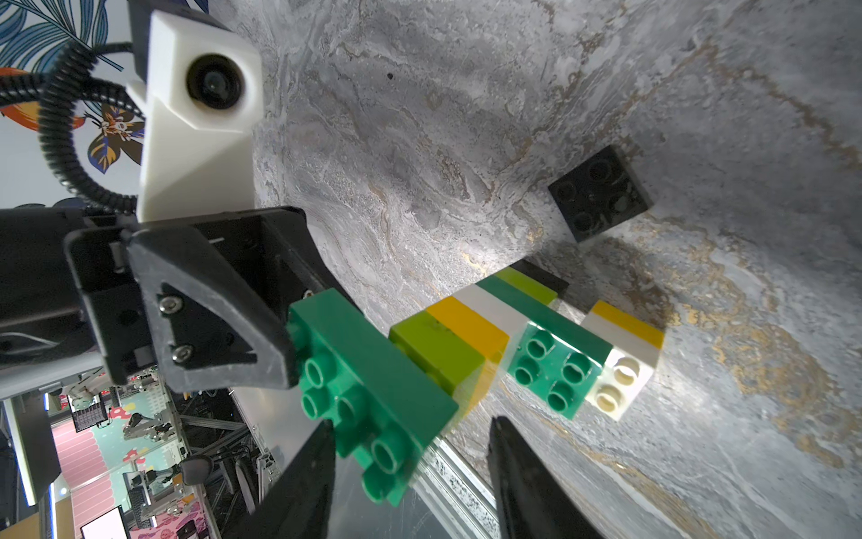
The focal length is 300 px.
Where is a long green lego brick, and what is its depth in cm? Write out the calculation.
Pixel: (363, 386)
Endpoints: (290, 335), (421, 458)
Size in pixels = √((421 − 290)² + (458 − 335)²) = 180 px
Real size ≈ 5.4 cm
Depth = focal length × real size / size in pixels = 300 × 5.4 / 180 = 9.0 cm
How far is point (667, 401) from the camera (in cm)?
15.1
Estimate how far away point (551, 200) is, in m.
0.168
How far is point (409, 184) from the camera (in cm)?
23.5
